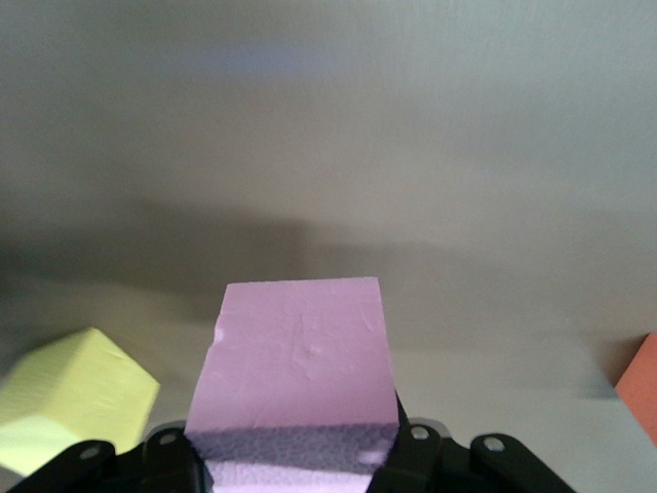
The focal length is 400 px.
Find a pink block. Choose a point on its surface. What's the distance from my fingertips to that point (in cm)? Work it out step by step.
Where the fingertips would meet: pixel (304, 392), depth: about 16.4 cm
Pink block: pixel (293, 410), depth: about 10.8 cm
Forward = object depth - fingertip depth = 10.8 - 16.4 = -5.6 cm
Right of the fingertips: about 0.0 cm
Down from the fingertips: about -1.5 cm
Distance = sqrt(forward^2 + right^2 + down^2) = sqrt((-5.6)^2 + 0.0^2 + (-1.5)^2) = 5.8 cm
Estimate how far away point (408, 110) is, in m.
0.174
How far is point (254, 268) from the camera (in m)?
0.221
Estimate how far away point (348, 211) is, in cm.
20.2
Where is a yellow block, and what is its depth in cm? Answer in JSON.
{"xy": [76, 389], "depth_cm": 22.2}
